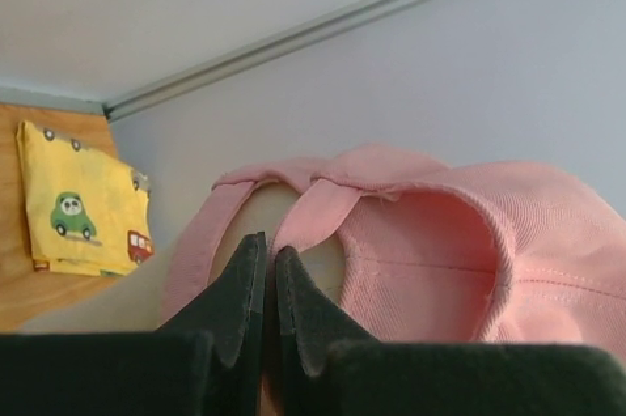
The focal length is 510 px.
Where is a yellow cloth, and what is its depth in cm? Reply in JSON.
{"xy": [85, 196], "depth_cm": 69.6}
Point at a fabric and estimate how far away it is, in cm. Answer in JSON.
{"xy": [507, 251], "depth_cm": 14.7}
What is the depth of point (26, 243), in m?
0.579
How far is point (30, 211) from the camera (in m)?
0.588
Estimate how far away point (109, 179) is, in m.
0.761
